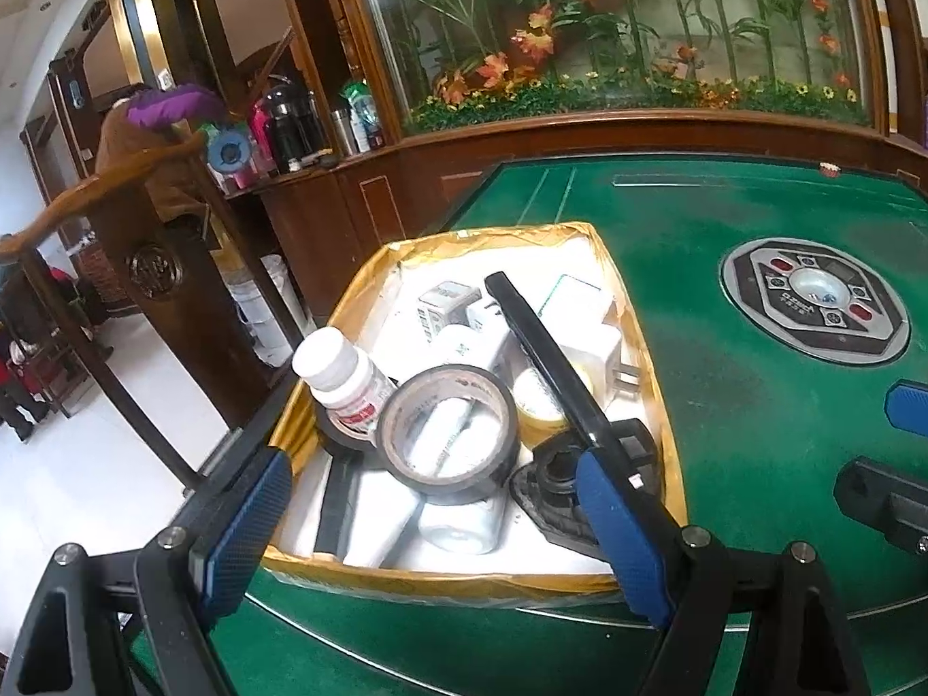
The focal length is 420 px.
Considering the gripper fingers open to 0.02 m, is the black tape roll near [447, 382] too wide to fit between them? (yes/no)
Yes.
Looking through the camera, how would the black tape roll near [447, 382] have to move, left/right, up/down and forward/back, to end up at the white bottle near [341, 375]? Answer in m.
0.048 m left, 0.001 m up, 0.013 m forward.
